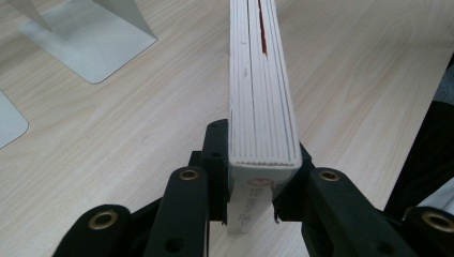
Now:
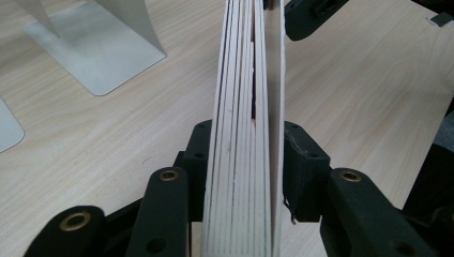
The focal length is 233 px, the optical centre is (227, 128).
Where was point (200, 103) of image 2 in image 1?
[194, 80]
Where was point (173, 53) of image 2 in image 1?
[164, 36]
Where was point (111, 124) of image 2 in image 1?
[109, 108]
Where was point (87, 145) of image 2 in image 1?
[88, 129]
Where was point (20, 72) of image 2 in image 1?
[19, 69]
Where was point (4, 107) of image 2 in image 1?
[8, 102]
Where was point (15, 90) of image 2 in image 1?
[16, 86]
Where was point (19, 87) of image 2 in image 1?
[20, 82]
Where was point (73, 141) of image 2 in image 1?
[74, 127]
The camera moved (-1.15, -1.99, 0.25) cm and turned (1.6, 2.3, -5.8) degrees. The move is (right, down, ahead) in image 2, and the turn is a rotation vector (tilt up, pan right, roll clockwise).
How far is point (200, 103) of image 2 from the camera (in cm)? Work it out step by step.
In image 1: (194, 80)
Lens distortion: small
Without the rotation = (194, 80) rotated by (-1.6, -2.3, 5.8) degrees = (189, 83)
Disparity in y = 83 - 103 = -20 px
Pixels from centre = 83 - 128 = -45 px
Depth = (focal length · move down - pixels from centre · move ahead) / disparity = (233 · (-1.99) - (-45) · 0.25) / (-20) = (-463.67 - (-11.25)) / (-20) = -452.42 / (-20) = 22.6 cm
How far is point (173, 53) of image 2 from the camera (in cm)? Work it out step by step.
In image 1: (164, 36)
Lens distortion: small
Without the rotation = (164, 36) rotated by (-1.6, -2.3, 5.8) degrees = (164, 36)
Disparity in y = 36 - 53 = -17 px
Pixels from centre = 36 - 128 = -92 px
Depth = (focal length · move down - pixels from centre · move ahead) / disparity = (233 · (-1.99) - (-92) · 0.25) / (-17) = (-463.67 - (-23)) / (-17) = -440.67 / (-17) = 25.9 cm
